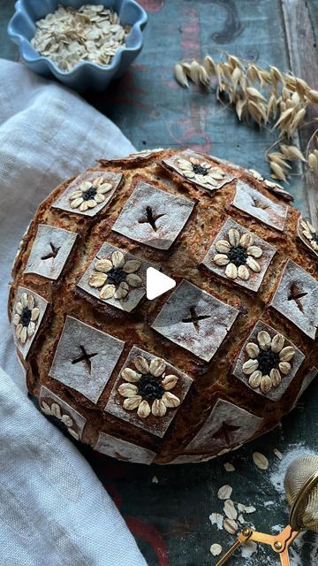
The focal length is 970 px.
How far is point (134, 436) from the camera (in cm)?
64.6
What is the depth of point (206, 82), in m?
0.872
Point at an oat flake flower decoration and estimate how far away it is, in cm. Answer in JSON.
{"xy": [148, 388], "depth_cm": 63.1}
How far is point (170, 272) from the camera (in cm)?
64.0
